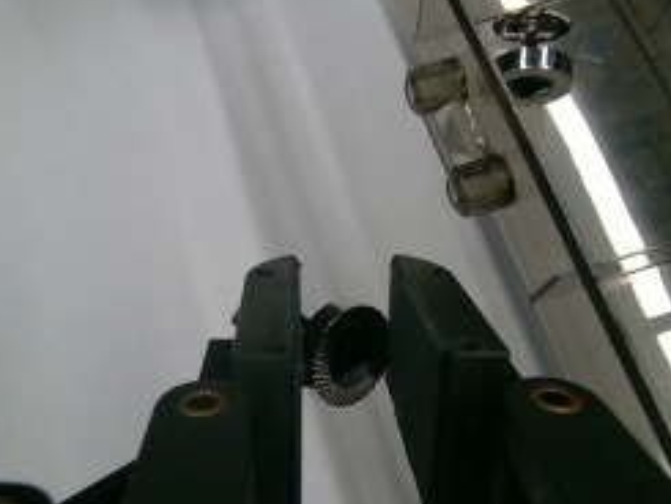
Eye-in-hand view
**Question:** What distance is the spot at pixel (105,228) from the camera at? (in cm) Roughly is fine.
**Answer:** 20 centimetres

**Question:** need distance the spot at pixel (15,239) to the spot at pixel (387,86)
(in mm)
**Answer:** 145 millimetres

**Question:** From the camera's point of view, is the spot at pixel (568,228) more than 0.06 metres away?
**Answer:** yes

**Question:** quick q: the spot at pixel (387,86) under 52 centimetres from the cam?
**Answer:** yes

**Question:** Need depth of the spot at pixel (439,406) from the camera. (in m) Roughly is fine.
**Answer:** 0.08 metres

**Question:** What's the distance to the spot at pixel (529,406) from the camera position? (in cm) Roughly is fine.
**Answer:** 7 centimetres

